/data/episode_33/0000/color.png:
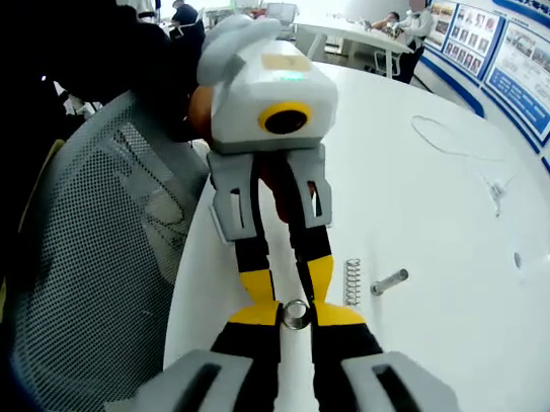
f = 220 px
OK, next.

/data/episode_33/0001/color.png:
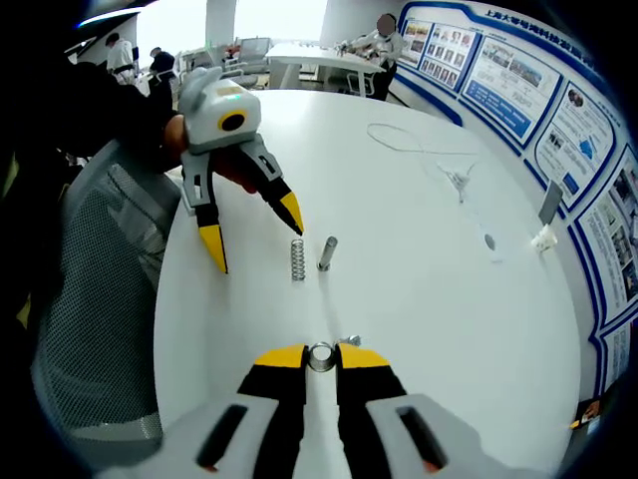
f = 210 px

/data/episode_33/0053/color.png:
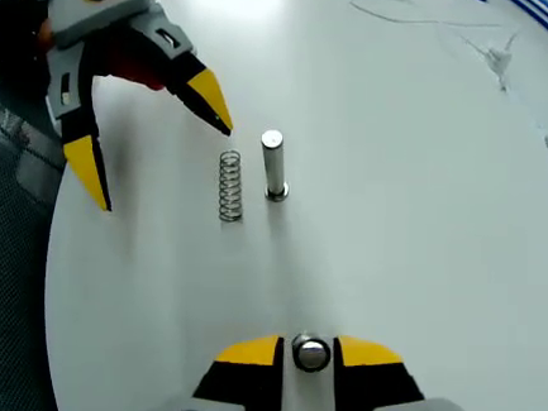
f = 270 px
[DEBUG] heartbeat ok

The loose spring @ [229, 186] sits 7.6 in from the camera.
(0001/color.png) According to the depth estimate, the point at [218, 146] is 7.2 in from the camera.
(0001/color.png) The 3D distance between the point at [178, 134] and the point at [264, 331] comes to 9.5 in.
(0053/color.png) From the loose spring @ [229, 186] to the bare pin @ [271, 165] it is 2.0 in.
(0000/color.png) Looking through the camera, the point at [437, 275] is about 8.3 in away.
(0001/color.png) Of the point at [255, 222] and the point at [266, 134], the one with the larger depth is the point at [266, 134].
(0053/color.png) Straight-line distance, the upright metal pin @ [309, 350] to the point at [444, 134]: 8.8 in.
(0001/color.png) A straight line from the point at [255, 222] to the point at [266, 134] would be 10.2 in long.
